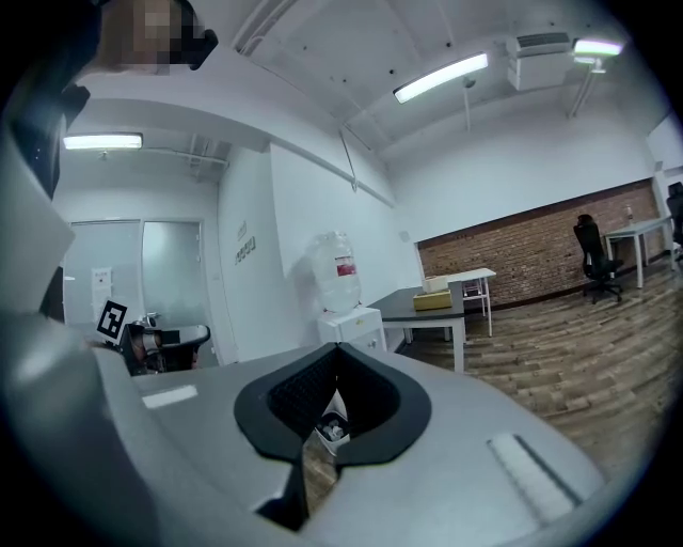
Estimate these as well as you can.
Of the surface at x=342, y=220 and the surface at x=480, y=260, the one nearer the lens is the surface at x=342, y=220.
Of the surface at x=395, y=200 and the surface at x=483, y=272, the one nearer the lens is the surface at x=483, y=272.
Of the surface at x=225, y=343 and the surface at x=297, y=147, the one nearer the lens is the surface at x=297, y=147.
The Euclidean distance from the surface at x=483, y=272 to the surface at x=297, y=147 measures 7.7 feet.
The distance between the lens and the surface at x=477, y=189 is 6.2 feet.
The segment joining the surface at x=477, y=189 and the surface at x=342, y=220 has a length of 7.5 feet.
